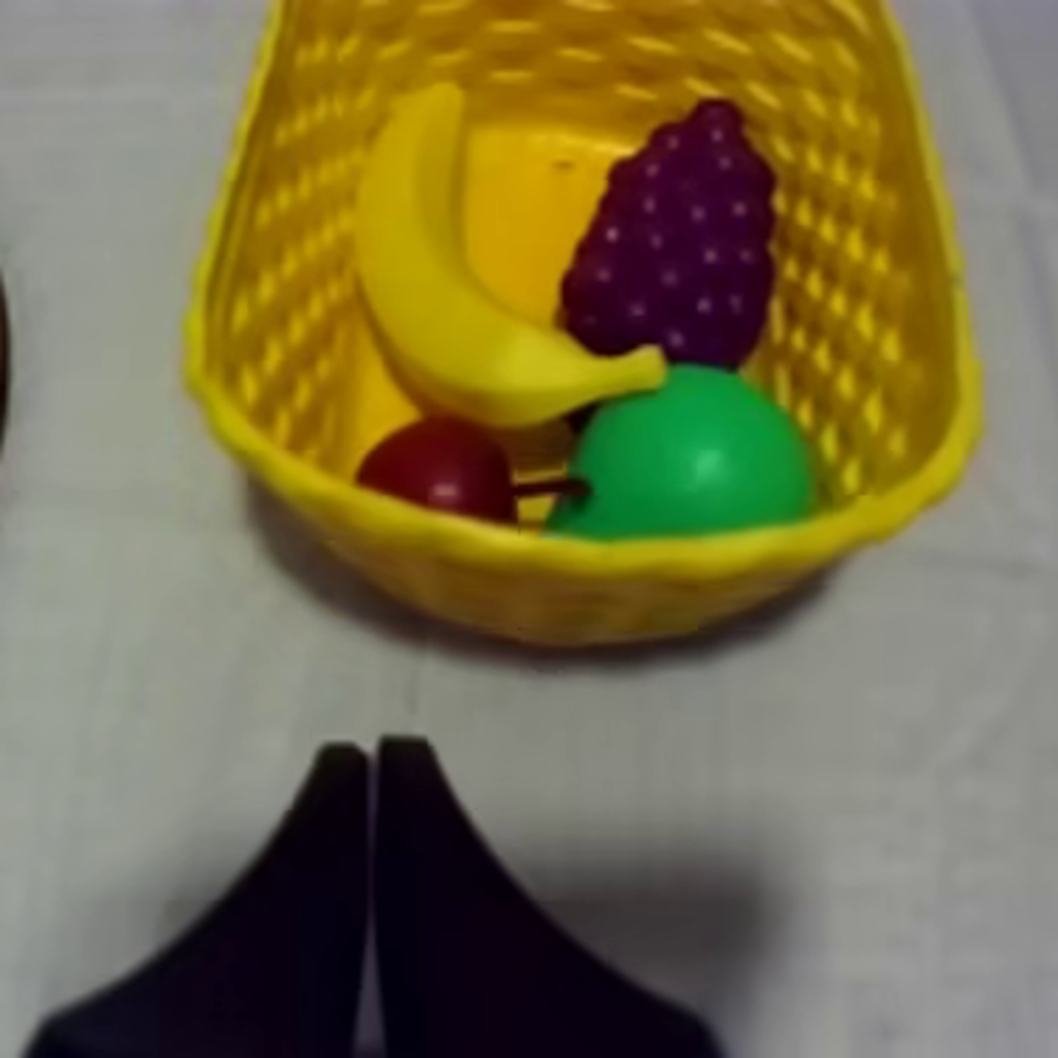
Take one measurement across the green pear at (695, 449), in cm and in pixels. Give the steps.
True size ≈ 6.5 cm
Endpoints: (573, 458), (806, 442)
Size in the image = √((806 − 573)² + (458 − 442)²) = 234 px
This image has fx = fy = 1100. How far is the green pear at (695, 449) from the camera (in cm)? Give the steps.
Depth = focal length × true size / size in the image = 1100 × 6.5 / 234 = 30.6 cm
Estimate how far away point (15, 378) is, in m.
0.350
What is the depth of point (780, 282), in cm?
34.1
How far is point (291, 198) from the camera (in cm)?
29.0
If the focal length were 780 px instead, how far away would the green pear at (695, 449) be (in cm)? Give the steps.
Depth = focal length × true size / size in the image = 780 × 6.5 / 234 = 21.7 cm
